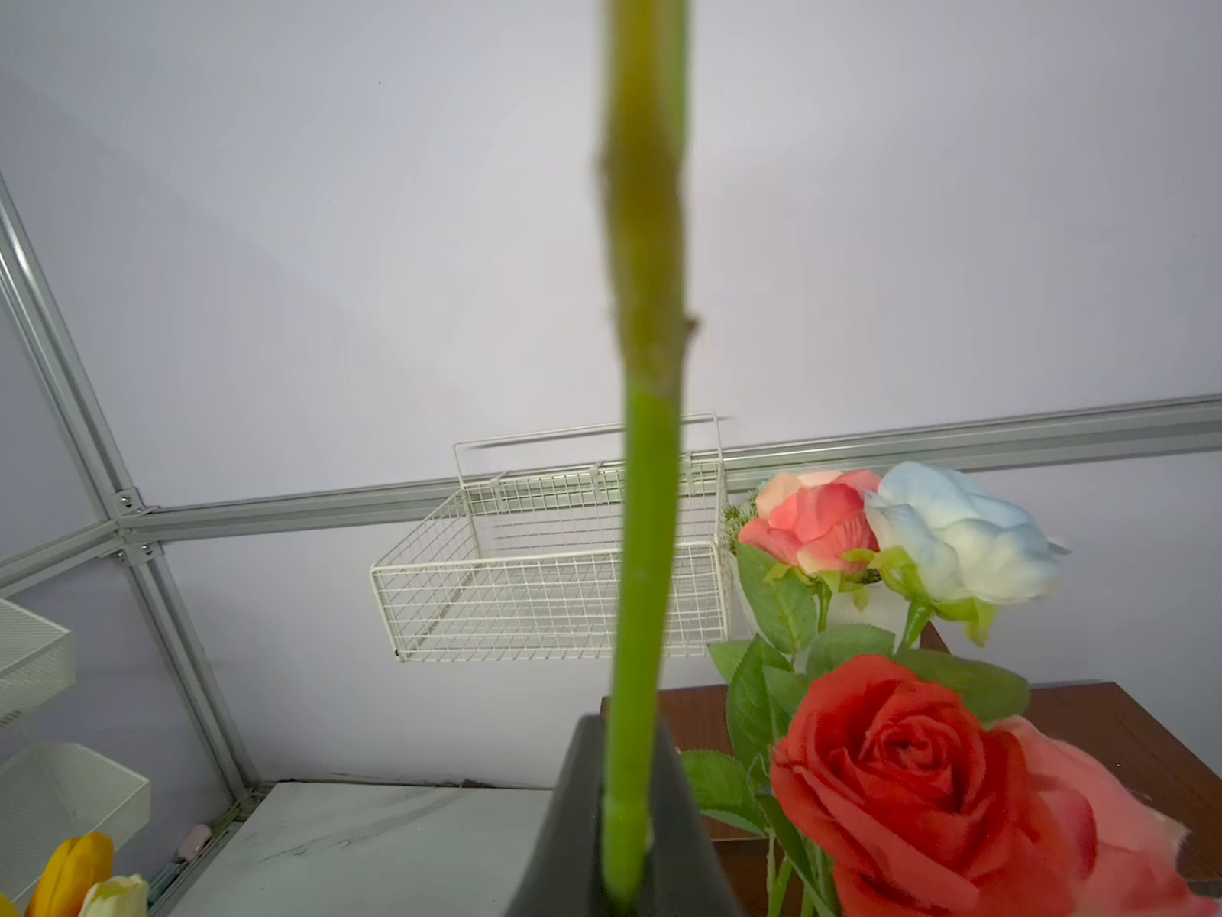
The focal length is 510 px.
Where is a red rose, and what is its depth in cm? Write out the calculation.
Pixel: (907, 788)
Opposite edges: (835, 862), (1021, 751)
Size in pixels = sqrt((1021 - 835)^2 + (862 - 751)^2) = 217 px
Physical size ≈ 6.6 cm
Depth = focal length * physical size / size in pixels = 510 * 6.6 / 217 = 15.5 cm
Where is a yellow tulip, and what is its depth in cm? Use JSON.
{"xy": [77, 867], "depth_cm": 29.1}
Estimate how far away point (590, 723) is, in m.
0.088
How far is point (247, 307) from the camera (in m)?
0.544
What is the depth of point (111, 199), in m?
0.540
